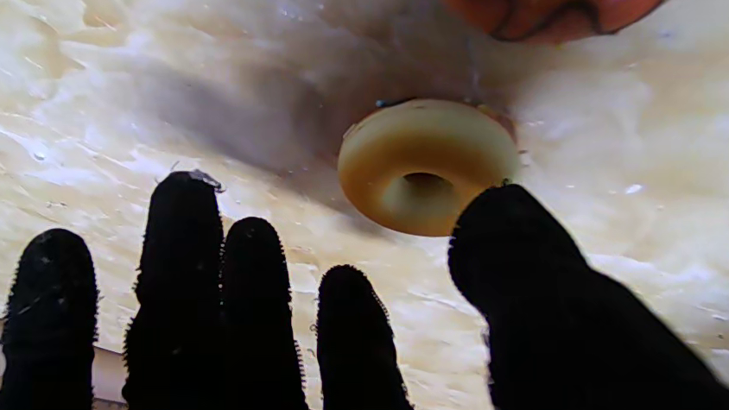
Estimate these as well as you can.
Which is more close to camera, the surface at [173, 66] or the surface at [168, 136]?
The nearer one is the surface at [173, 66].

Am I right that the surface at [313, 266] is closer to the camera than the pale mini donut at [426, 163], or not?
No

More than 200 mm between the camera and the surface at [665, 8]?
No

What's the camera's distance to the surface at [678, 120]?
I'd say 131 mm.

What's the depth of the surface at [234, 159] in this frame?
167 mm, roughly.

